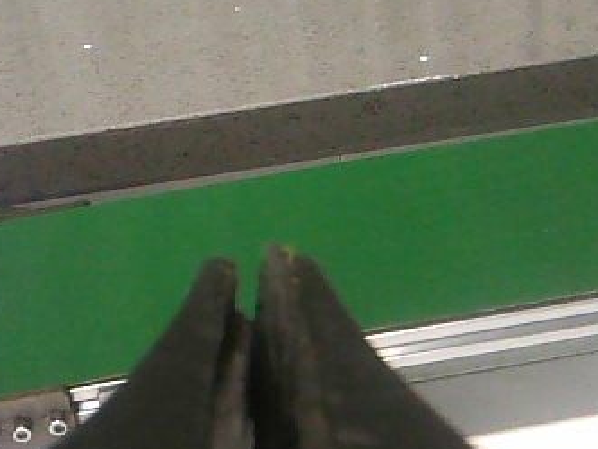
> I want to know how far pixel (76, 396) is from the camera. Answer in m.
~0.380 m
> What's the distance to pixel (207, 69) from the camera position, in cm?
~60.1 cm
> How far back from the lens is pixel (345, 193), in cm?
~48.9 cm
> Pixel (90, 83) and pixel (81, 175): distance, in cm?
~8.4 cm
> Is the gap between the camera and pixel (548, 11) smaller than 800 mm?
Yes
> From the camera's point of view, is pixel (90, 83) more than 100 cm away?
No
